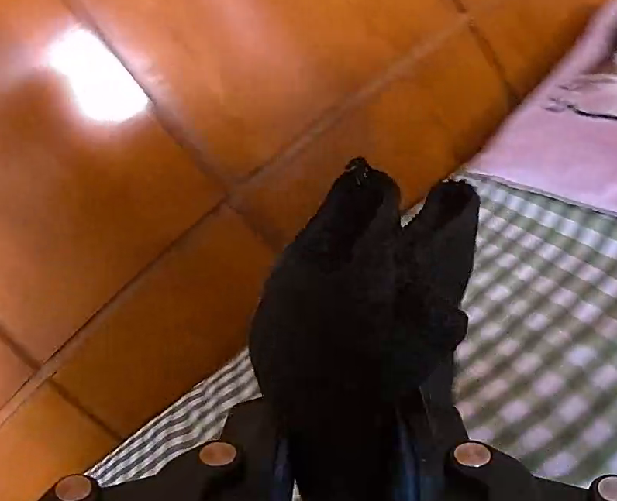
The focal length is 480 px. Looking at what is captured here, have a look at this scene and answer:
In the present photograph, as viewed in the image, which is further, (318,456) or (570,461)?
(570,461)

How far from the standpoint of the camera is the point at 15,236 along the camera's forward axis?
0.547 m

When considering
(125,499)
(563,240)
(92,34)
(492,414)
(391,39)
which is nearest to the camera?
(125,499)

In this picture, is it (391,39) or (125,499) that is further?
(391,39)

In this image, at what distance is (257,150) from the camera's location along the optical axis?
1.917 feet

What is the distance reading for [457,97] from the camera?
0.616 metres

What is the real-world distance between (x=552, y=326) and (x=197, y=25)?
501mm

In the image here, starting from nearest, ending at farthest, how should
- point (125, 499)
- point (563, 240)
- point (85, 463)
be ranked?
point (125, 499) → point (563, 240) → point (85, 463)

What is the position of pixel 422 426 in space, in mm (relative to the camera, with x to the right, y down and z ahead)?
(20, 32, 79)

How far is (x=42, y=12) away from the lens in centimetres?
46.6

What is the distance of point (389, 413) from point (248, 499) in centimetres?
3.0

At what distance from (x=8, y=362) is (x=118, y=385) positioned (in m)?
0.178

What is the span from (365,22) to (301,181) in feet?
0.739

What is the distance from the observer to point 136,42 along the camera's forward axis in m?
0.508

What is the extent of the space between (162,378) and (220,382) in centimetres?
10.1

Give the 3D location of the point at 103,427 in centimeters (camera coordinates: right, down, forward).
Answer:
(-32.3, 27.8, 65.9)

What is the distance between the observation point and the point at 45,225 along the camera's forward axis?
553 millimetres

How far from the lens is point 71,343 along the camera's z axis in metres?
0.609

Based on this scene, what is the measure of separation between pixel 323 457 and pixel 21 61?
1.970 feet

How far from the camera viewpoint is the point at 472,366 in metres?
0.369

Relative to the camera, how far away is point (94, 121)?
52.8cm

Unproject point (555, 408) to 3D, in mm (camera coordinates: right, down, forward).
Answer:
(170, 112, 286)

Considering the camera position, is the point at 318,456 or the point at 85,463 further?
the point at 85,463
